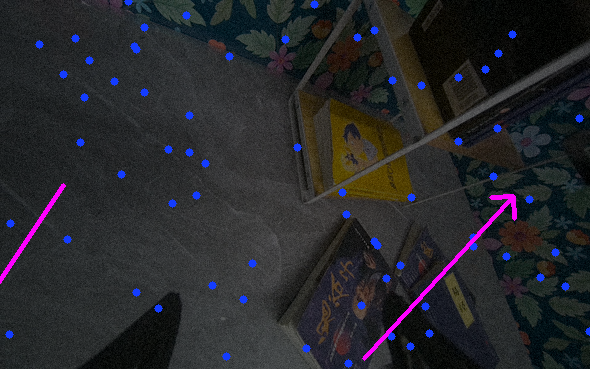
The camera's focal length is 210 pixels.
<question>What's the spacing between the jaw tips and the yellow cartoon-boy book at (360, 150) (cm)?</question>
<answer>around 33.1 centimetres</answer>
